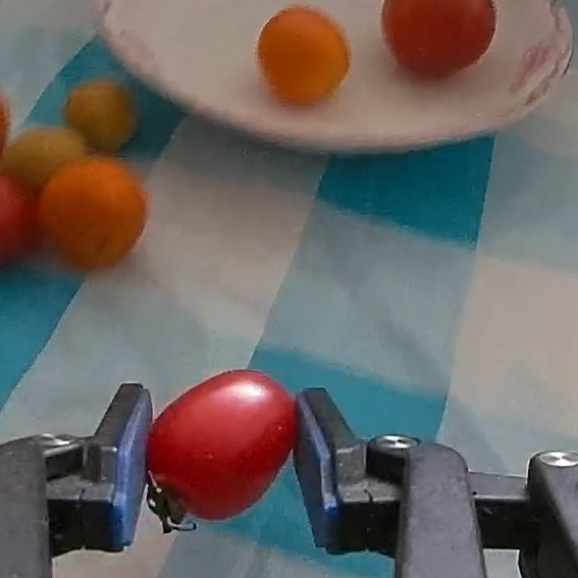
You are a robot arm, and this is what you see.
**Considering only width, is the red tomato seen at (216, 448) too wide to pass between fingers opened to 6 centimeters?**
no

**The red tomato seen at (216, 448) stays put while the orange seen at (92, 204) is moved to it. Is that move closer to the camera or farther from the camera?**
closer

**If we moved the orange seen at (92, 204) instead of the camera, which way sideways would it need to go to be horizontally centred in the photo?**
right

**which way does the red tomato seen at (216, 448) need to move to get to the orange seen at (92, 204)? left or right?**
left

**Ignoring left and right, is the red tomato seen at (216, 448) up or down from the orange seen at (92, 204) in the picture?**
down

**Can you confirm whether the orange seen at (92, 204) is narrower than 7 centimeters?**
yes

